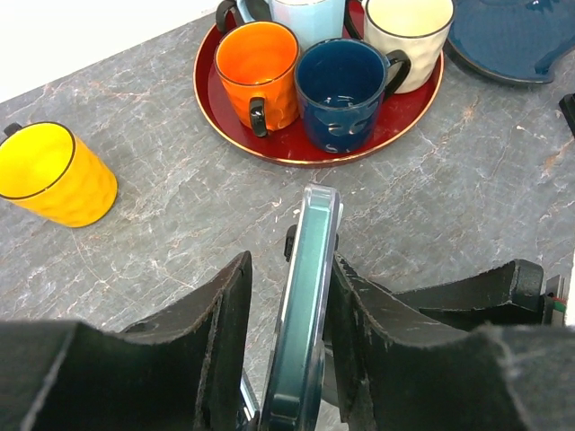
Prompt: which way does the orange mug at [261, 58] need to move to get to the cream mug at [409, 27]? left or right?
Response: right

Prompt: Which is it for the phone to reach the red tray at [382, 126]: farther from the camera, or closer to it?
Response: farther

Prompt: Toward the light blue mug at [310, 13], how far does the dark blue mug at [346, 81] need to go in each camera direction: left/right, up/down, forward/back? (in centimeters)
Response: left 4.1 / up 5.2 / back 4.0

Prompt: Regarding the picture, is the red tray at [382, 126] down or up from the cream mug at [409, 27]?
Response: down

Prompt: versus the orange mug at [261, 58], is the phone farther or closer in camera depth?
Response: closer

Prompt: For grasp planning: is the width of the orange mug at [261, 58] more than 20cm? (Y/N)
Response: N

